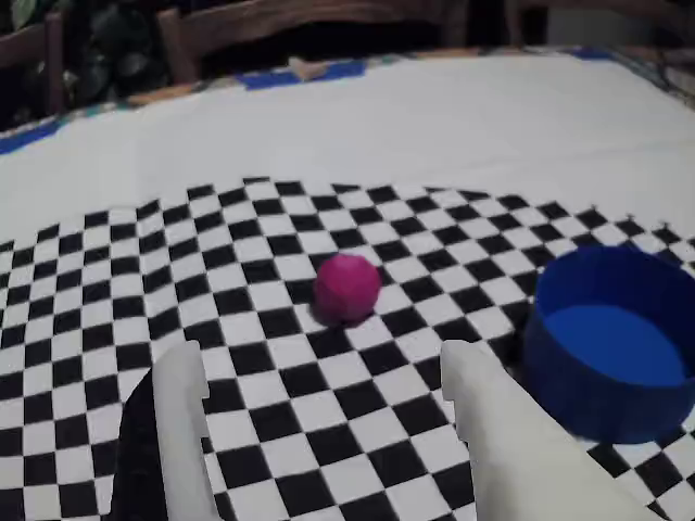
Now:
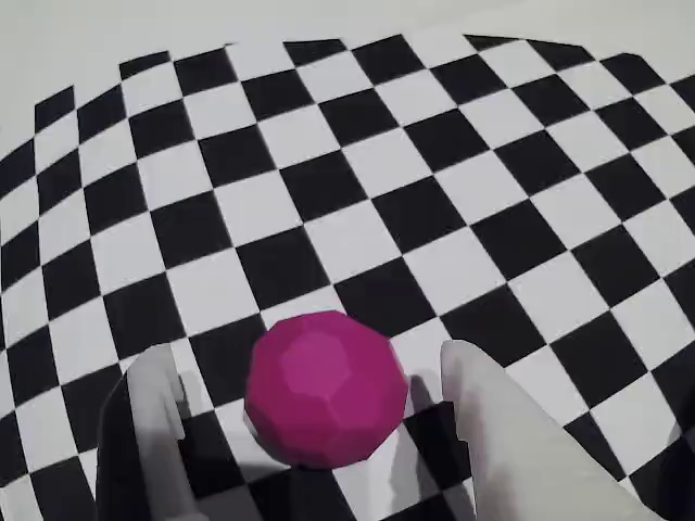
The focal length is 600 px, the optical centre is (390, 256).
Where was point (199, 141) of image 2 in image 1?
[289, 215]
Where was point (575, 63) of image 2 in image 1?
[480, 199]
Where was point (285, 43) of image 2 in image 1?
[331, 184]
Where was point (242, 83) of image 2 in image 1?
[310, 196]
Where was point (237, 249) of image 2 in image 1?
[308, 255]
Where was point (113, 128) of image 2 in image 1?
[242, 203]
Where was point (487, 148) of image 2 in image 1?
[427, 230]
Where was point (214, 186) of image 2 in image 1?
[297, 231]
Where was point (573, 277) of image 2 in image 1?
[462, 273]
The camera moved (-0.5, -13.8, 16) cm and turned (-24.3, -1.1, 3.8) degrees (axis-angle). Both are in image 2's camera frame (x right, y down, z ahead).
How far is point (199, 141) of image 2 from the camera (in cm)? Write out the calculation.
Same point in image 1: (289, 215)
Lens distortion: too large to triangulate
Depth ≈ 17.2 cm
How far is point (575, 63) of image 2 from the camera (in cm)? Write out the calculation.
Same point in image 1: (480, 199)
Lens distortion: too large to triangulate
Depth ≈ 19.4 cm
